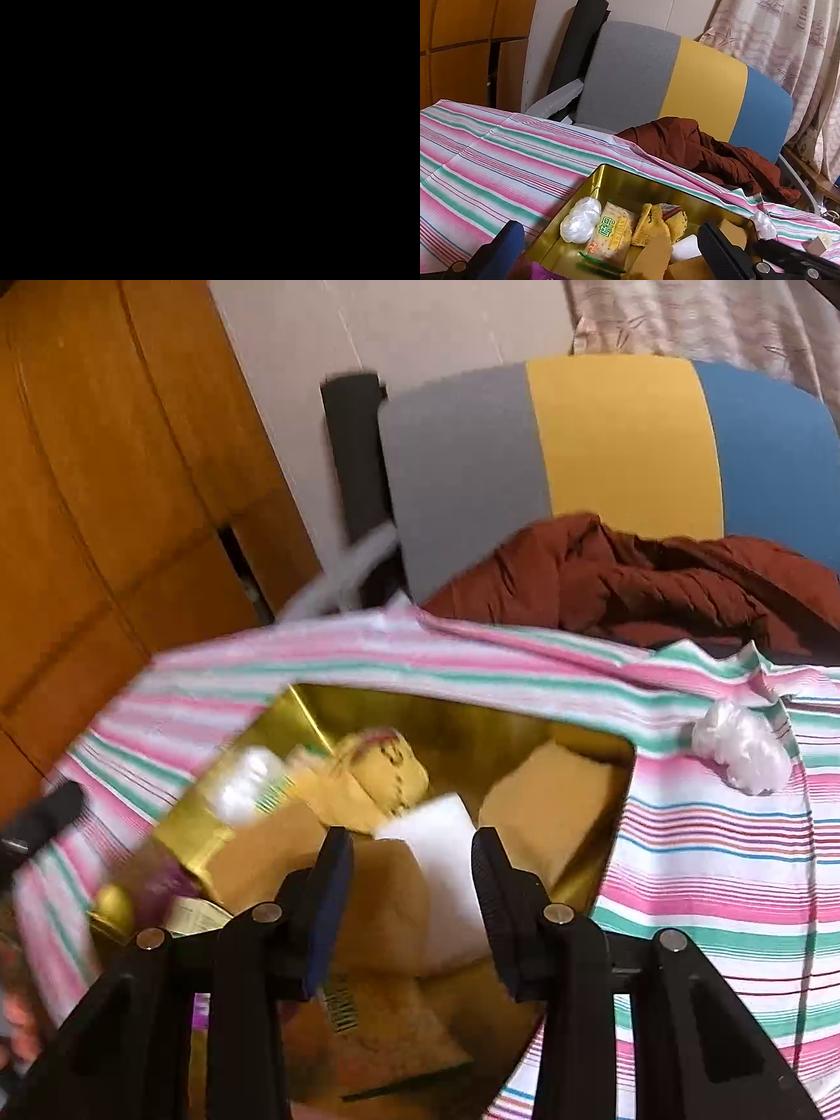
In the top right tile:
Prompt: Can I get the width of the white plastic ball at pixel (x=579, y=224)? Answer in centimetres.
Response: Something like 3.7 centimetres.

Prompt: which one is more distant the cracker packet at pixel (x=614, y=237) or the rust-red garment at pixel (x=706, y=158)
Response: The rust-red garment is the more distant one.

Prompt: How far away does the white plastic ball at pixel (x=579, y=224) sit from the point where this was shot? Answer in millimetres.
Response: Depth: 239 millimetres.

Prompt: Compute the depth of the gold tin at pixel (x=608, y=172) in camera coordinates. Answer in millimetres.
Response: It's about 326 millimetres away.

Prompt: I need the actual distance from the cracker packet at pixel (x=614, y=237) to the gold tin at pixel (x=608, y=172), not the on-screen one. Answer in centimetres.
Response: About 11.0 centimetres.

